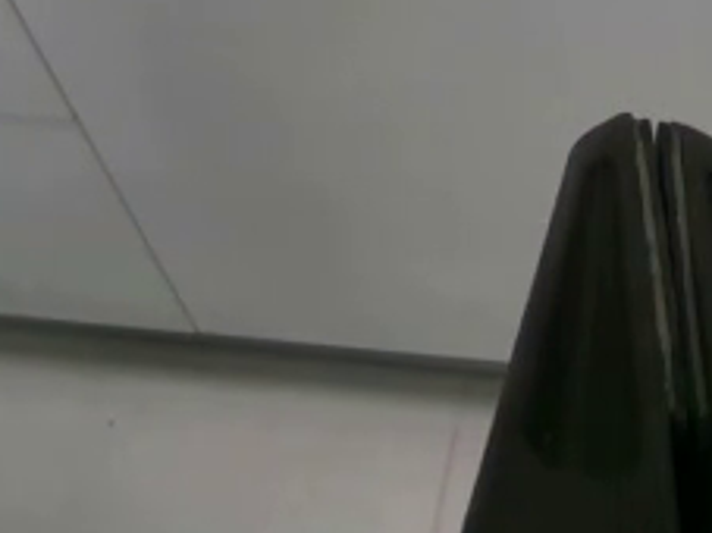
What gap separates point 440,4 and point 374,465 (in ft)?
1.387

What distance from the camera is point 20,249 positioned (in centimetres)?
72.0

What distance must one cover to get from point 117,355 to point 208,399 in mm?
92

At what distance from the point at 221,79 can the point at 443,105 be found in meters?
0.114

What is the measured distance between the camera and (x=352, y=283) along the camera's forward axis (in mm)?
671

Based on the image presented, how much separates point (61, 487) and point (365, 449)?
0.224 meters

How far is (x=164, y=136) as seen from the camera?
0.588 meters

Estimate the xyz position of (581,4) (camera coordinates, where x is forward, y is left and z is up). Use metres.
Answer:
(0.444, -0.100, 0.117)

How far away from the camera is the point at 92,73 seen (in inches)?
21.93

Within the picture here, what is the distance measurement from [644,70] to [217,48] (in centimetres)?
20.9

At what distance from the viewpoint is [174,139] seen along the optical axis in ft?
1.933

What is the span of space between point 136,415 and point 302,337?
0.607ft

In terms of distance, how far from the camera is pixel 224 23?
505mm

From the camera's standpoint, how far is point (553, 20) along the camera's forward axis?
1.498ft

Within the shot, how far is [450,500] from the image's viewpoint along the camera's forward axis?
0.766 meters

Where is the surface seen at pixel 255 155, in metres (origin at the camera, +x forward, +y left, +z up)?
(0.584, 0.053, 0.061)

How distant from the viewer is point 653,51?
45.6 cm

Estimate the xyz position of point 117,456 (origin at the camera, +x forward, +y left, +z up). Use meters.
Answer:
(0.837, 0.173, -0.142)
